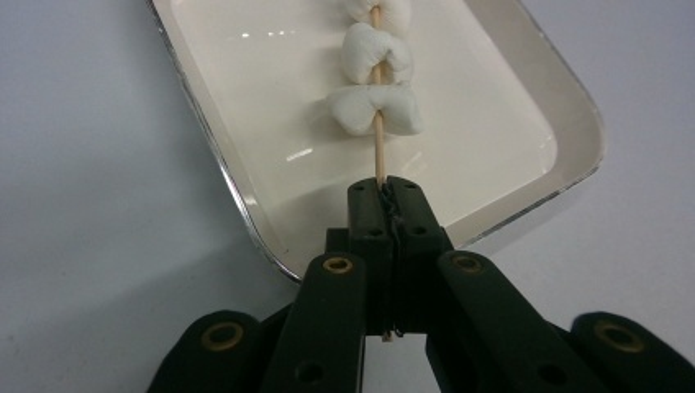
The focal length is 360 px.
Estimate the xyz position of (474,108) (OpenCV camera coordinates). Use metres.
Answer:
(0.055, -0.038, 0.154)

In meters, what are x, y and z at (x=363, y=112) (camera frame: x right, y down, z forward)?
(0.004, -0.024, 0.100)

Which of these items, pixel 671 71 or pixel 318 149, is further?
pixel 671 71

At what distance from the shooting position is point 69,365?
89mm

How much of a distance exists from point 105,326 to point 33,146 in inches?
2.31

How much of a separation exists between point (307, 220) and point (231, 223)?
24 mm

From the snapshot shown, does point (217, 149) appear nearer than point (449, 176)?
Yes

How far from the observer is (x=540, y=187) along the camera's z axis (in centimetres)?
14.8

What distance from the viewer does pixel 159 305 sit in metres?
0.099

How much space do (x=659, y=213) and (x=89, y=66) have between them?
242 mm

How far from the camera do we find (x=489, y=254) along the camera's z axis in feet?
0.434

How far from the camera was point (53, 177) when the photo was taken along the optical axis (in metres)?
0.104

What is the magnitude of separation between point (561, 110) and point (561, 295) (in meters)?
0.080

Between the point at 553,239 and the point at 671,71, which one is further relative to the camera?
the point at 671,71

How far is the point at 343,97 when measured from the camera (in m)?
0.101

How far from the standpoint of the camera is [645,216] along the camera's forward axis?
0.161 metres

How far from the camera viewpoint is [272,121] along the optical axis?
5.01 inches

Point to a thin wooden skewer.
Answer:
(377, 154)
